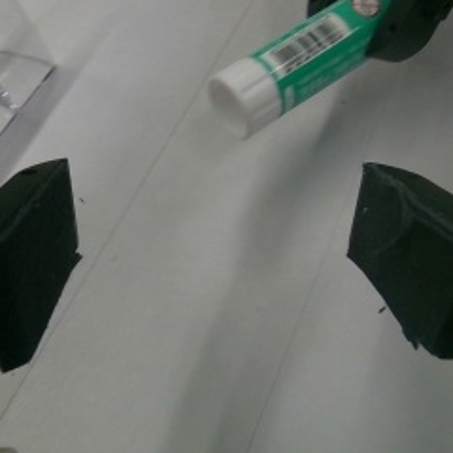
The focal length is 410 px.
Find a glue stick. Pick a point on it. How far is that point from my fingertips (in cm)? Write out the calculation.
Where the fingertips would meet: pixel (205, 209), depth ≈ 10.8 cm
Glue stick: pixel (274, 80), depth ≈ 13.7 cm
Ahead = object depth − fingertip depth = 13.7 − 10.8 = 2.9 cm
Right of the fingertips ≈ 2.5 cm
Down from the fingertips ≈ -4.4 cm
Distance = √(ahead² + right² + down²) = √(2.9² + 2.5² + (-4.4)²) = 5.8 cm
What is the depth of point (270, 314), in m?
0.160
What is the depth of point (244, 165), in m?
0.194
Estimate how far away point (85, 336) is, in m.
0.174
